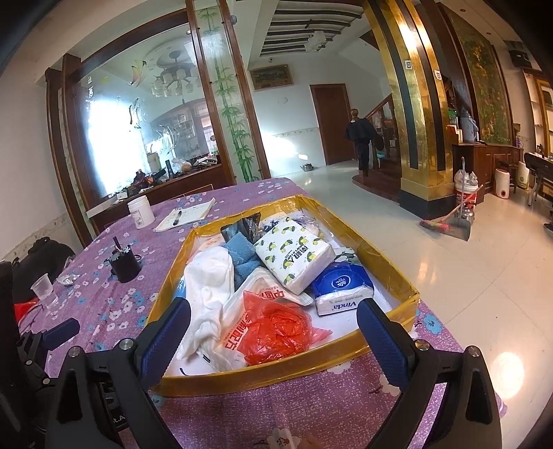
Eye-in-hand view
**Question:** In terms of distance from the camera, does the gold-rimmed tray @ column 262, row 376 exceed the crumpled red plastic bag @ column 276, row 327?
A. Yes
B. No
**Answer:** B

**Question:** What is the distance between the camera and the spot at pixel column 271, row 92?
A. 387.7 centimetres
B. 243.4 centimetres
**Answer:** A

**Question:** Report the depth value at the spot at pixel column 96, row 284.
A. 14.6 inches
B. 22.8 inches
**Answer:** A

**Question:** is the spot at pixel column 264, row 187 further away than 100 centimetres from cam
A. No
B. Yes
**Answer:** A

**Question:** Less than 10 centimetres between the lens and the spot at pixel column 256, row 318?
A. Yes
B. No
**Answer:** B

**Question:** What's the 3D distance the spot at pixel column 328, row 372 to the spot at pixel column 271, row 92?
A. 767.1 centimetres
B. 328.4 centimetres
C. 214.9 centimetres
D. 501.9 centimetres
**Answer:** D

